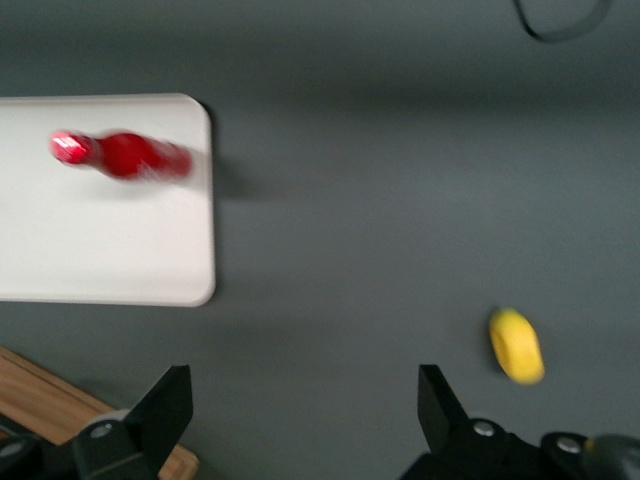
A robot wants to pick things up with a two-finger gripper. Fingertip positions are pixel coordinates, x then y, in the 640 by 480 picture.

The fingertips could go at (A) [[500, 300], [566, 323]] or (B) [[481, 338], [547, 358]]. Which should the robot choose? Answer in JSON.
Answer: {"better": "B", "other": "misses"}

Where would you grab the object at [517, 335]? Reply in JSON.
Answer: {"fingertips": [[488, 348], [538, 340]]}

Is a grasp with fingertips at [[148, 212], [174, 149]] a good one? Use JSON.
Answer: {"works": false, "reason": "misses"}

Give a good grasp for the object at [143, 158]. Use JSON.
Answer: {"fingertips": [[85, 190], [113, 122]]}

